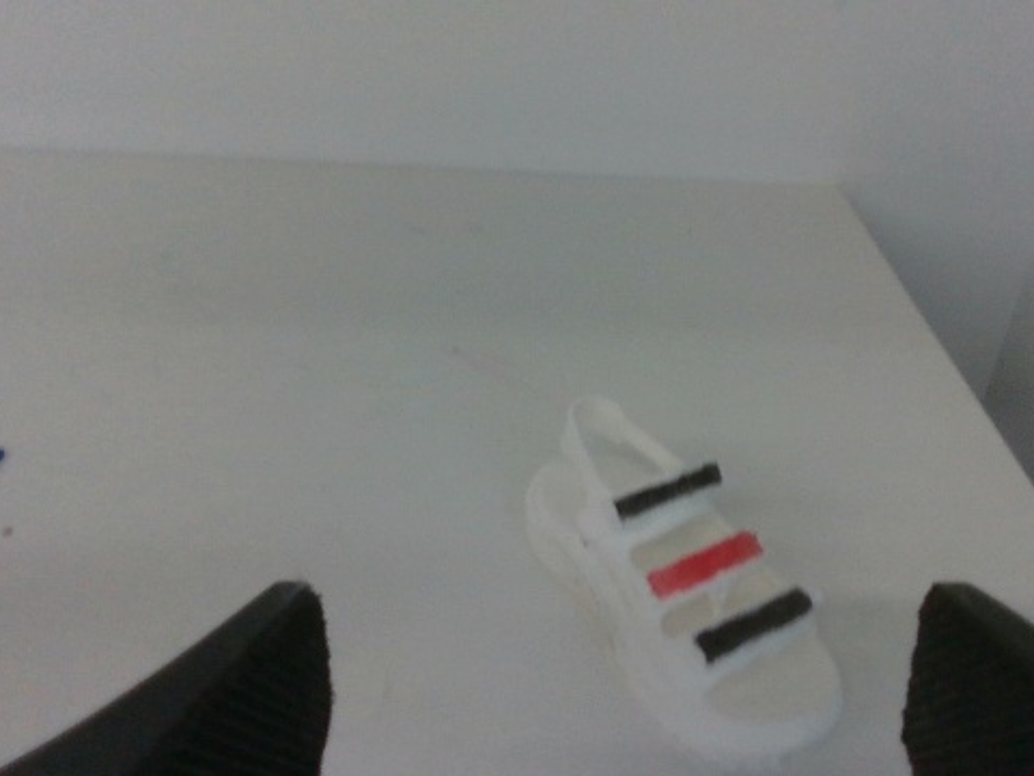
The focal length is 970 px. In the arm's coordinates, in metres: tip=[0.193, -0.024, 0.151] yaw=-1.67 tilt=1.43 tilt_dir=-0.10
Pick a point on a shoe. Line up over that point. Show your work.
Shoe: at (686, 580)
Where the gripper would land: below the image
Offset right in the image: about 0.028 m
Offset up in the image: about 0.133 m
Image right, in the arm's axes = (cos(yaw), sin(yaw)) = (cos(-1.67), sin(-1.67)) = (-0.099, -0.995)
Image up, in the arm's axes = (-sin(yaw), cos(yaw)) = (0.995, -0.099)
Move = offset right * image right + offset up * image up = 0.028 * (-0.099, -0.995) + 0.133 * (0.995, -0.099) = (0.130, -0.041) m
New position = tip + move = (0.193, -0.024) + (0.130, -0.041) = (0.323, -0.065) m
Distance to move = sqrt(0.130^2 + (-0.041)^2) = 0.136 m
Lined up before moving (within 0.02 m)? 0.136 >= 0.02, so no
